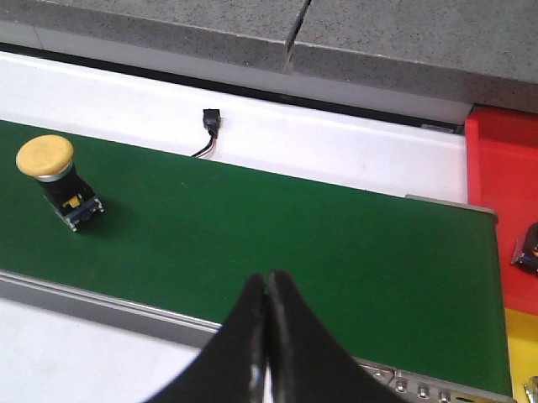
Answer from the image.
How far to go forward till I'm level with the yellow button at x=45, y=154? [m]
0.175
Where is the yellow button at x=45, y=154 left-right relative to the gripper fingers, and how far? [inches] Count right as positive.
-6.1
